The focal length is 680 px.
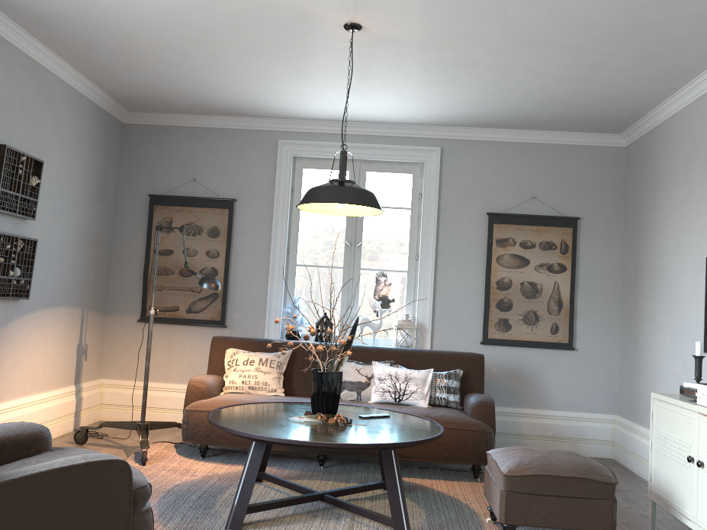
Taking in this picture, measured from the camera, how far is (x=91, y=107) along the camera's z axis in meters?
5.44

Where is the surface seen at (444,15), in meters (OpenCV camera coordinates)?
(0.50, -1.37, 3.69)

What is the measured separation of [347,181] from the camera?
12.4 feet

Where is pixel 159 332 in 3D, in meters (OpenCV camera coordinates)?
(-1.71, 0.59, 5.96)

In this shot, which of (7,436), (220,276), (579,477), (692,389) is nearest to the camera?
(7,436)

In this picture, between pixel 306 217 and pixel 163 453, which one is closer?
pixel 163 453

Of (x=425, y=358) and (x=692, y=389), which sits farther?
(x=425, y=358)

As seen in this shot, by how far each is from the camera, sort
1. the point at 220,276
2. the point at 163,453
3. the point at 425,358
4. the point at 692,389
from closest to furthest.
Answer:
1. the point at 692,389
2. the point at 163,453
3. the point at 425,358
4. the point at 220,276

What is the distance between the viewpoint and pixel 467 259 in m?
5.87

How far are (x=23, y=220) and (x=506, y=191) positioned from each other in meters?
3.82

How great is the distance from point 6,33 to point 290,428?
3.00m

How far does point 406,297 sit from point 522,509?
288 cm

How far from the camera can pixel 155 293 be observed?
5.94 m

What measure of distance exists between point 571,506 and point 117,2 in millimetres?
3546

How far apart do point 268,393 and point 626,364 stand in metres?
2.94

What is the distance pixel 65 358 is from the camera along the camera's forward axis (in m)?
5.28

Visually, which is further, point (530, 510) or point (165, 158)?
point (165, 158)

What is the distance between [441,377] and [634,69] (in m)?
2.48

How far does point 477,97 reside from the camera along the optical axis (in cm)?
504

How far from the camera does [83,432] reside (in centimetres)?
490

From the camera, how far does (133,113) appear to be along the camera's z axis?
6.03m

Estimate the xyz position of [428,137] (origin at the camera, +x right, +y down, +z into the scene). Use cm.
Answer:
(66, -112, 595)

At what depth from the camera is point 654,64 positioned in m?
4.21
